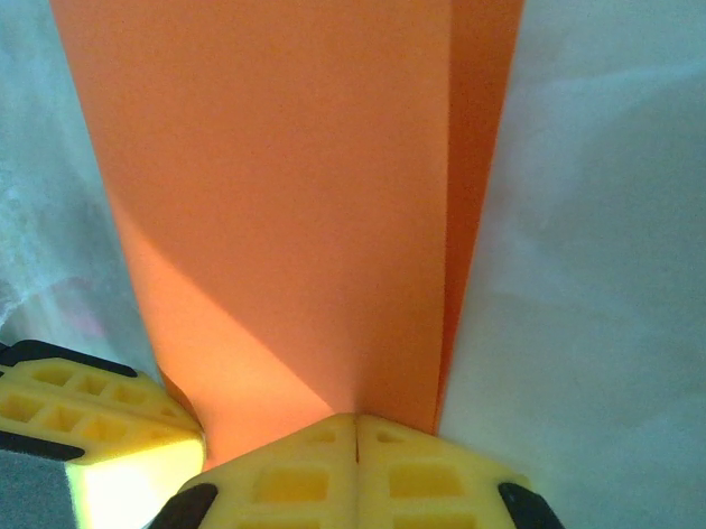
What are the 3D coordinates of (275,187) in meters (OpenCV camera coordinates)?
(-0.015, -0.015, 0.086)

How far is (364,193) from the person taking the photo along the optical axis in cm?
7.2

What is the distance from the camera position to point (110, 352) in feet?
0.601

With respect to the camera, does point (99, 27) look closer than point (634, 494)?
No

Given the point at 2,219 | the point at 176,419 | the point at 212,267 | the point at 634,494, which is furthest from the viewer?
the point at 2,219

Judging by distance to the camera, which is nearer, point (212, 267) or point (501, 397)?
point (501, 397)

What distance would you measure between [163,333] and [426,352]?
99 millimetres

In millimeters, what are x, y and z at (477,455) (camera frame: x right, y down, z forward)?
(21, 32, 73)

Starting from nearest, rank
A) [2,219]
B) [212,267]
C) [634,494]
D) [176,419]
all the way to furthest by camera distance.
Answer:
[634,494] < [212,267] < [176,419] < [2,219]

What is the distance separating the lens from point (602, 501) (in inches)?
2.45

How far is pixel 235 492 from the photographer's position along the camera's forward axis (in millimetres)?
61

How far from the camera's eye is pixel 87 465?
111 millimetres

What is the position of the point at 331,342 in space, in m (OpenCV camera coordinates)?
(-0.004, 0.016, 0.088)

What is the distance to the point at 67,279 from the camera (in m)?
0.193

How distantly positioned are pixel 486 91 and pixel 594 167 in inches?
0.64

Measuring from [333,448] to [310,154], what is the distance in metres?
0.051

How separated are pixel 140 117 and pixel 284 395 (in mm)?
77

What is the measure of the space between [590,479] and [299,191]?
0.215 feet

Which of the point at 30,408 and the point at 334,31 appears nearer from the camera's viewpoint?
the point at 334,31

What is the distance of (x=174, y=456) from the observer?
13.3 cm

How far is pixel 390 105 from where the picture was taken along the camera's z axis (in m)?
0.064

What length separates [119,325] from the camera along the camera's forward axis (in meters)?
0.167

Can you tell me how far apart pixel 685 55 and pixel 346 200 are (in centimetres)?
4.7
